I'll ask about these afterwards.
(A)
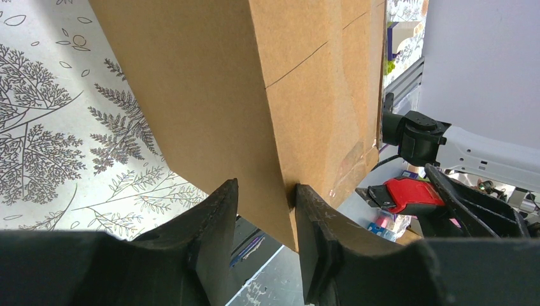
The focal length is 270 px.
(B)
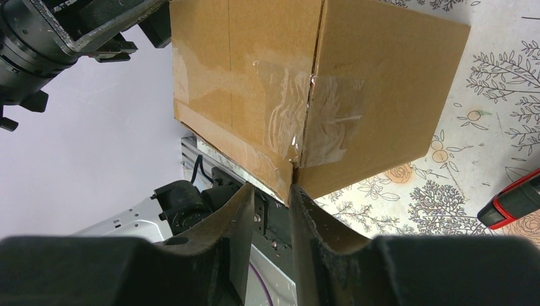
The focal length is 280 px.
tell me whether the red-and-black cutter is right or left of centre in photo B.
right
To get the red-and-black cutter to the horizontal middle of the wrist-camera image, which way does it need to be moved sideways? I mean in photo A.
left
